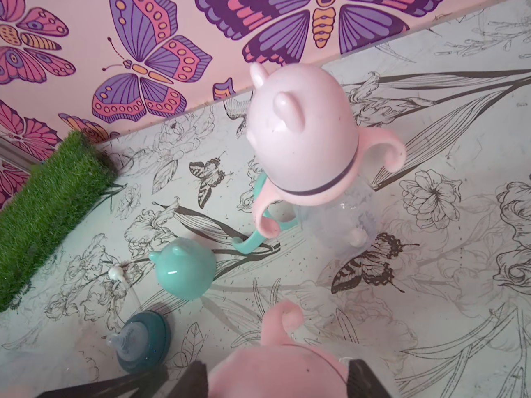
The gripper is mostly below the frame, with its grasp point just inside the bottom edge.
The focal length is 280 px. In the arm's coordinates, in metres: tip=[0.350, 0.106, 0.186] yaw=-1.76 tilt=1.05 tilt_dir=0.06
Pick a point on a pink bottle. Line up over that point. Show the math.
Pink bottle: at (307, 140)
Going straight down, the gripper lands at: (362, 389)
Error right in the image ≈ 0.013 m (measured parallel to the ground, though from here the point appears left of the landing spot)
Error up in the image ≈ 0.107 m
Image right, in the arm's axes = (cos(yaw), sin(yaw)) = (cos(-1.76), sin(-1.76)) = (-0.188, -0.982)
Image up, in the arm's axes = (-sin(yaw), cos(yaw)) = (0.982, -0.188)
Move = error right * image right + error up * image up = 0.013 * (-0.188, -0.982) + 0.107 * (0.982, -0.188) = (0.103, -0.033) m
Target = tip + move = (0.350, 0.106) + (0.103, -0.033) = (0.453, 0.073) m
Length of the move = sqrt(0.103^2 + (-0.033)^2) = 0.108 m
Lined up to begin with (within 0.02 m)? 0.108 >= 0.02, so no
